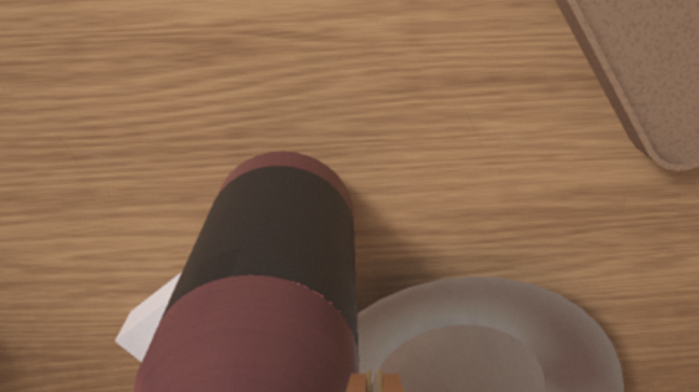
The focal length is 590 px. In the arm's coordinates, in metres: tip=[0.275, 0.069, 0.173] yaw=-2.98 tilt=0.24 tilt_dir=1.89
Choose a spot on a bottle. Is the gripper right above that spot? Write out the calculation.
Bottle: pixel (261, 302)
Going straight down, the gripper lands at: (356, 115)
Gap right in the picture: about -0.027 m
Gap up in the picture: about -0.015 m
Picture right, in the arm's axes = (cos(yaw), sin(yaw)) = (cos(-2.98), sin(-2.98)) = (-0.987, -0.161)
Picture up, in the arm's axes = (-sin(yaw), cos(yaw)) = (0.161, -0.987)
Move = gap right * picture right + gap up * picture up = -0.027 * (-0.987, -0.161) + (-0.015) * (0.161, -0.987) = (0.024, 0.019) m
Goal = tip + move = (0.275, 0.069) + (0.024, 0.019) = (0.299, 0.088) m
Length of the move = sqrt(0.024^2 + 0.019^2) = 0.031 m
Lined up (within 0.02 m)? 0.031 >= 0.02, so no
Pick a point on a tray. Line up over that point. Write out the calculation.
Tray: pixel (695, 3)
Going straight down, the gripper lands at: (356, 115)
Gap right in the picture: about 0.128 m
Gap up in the picture: about 0.042 m
Picture right, in the arm's axes = (cos(yaw), sin(yaw)) = (cos(-2.98), sin(-2.98)) = (-0.987, -0.161)
Picture up, in the arm's axes = (-sin(yaw), cos(yaw)) = (0.161, -0.987)
Move = gap right * picture right + gap up * picture up = 0.128 * (-0.987, -0.161) + 0.042 * (0.161, -0.987) = (-0.120, -0.062) m
Goal = tip + move = (0.275, 0.069) + (-0.120, -0.062) = (0.155, 0.007) m
Length of the move = sqrt((-0.120)^2 + (-0.062)^2) = 0.135 m
Lined up before moving (within 0.02 m)? 0.135 >= 0.02, so no
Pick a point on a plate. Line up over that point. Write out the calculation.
Plate: pixel (490, 352)
Going straight down, the gripper lands at: (356, 115)
Gap right in the picture: about 0.061 m
Gap up in the picture: about -0.118 m
Picture right, in the arm's axes = (cos(yaw), sin(yaw)) = (cos(-2.98), sin(-2.98)) = (-0.987, -0.161)
Picture up, in the arm's axes = (-sin(yaw), cos(yaw)) = (0.161, -0.987)
Move = gap right * picture right + gap up * picture up = 0.061 * (-0.987, -0.161) + (-0.118) * (0.161, -0.987) = (-0.079, 0.107) m
Goal = tip + move = (0.275, 0.069) + (-0.079, 0.107) = (0.196, 0.176) m
Length of the move = sqrt((-0.079)^2 + 0.107^2) = 0.133 m
Lined up before moving (within 0.02 m)? 0.133 >= 0.02, so no
